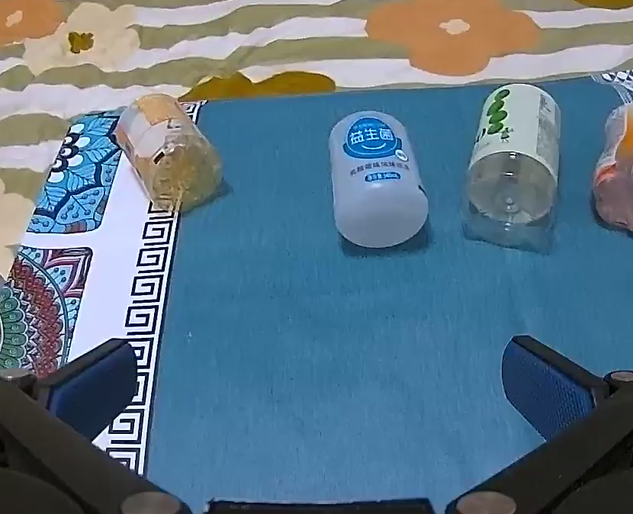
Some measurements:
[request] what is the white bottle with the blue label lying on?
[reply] the teal cloth
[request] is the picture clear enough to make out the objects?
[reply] yes, it's a bit soft but the objects are easy to make out.
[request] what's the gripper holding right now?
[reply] nothing, it's open and empty
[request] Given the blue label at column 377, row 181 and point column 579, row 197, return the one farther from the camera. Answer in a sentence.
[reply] Ranking the blue label at column 377, row 181 and point column 579, row 197 by depth, the farther comes out as point column 579, row 197.
